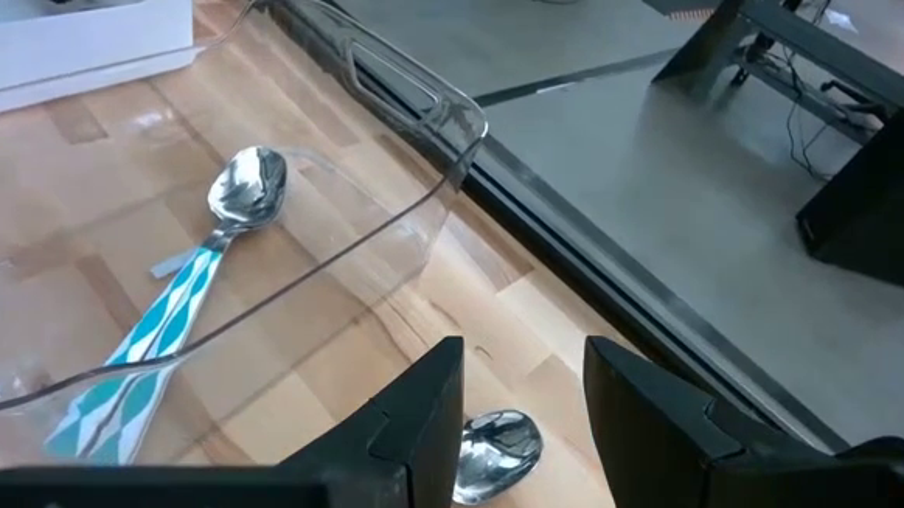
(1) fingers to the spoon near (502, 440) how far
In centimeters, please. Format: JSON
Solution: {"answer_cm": 16.1}
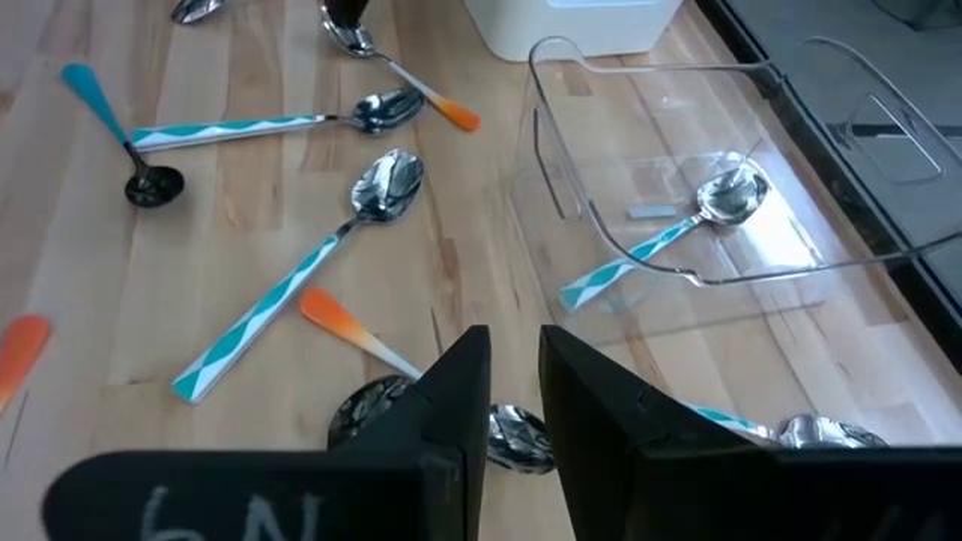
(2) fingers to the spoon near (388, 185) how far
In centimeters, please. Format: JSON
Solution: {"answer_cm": 23.6}
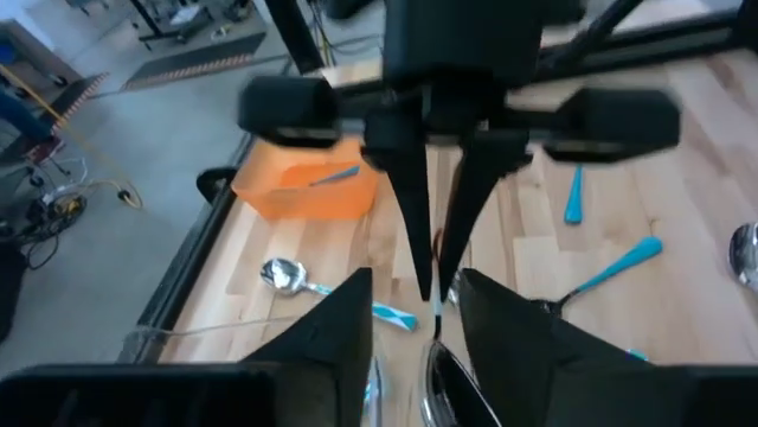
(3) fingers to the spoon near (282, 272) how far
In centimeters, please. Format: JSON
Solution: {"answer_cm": 37.5}
